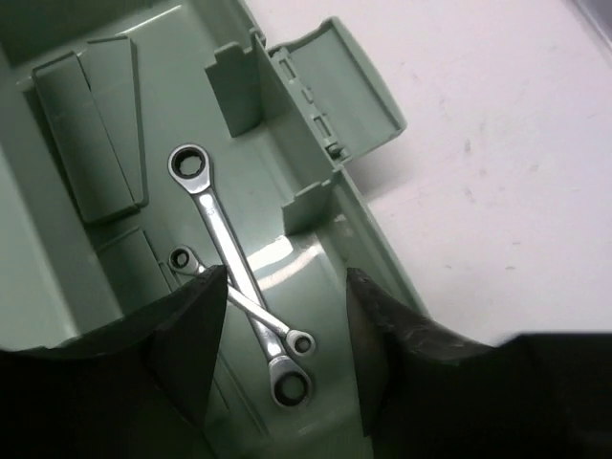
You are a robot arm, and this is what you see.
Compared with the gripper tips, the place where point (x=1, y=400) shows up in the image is lower.
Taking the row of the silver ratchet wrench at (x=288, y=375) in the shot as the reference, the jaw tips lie above it.
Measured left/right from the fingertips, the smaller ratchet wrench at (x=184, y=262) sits 0.09 metres left.
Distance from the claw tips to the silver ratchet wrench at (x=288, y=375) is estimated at 0.17 metres.
